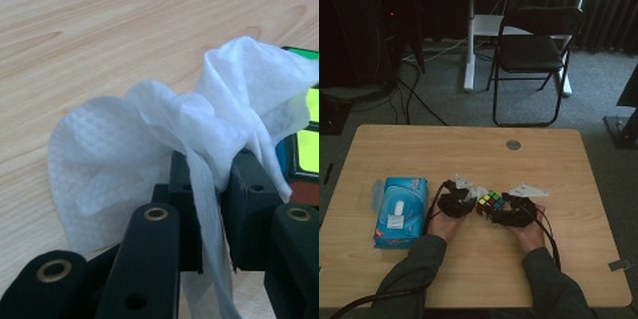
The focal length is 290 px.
- sensor-to-point (4, 63) distance: 17.1 cm.
- sensor-to-point (236, 261) distance: 7.3 cm.
- sensor-to-point (230, 144) distance: 7.8 cm.
- sensor-to-point (97, 135) distance: 10.0 cm.
- sensor-to-point (276, 33) distance: 19.1 cm.
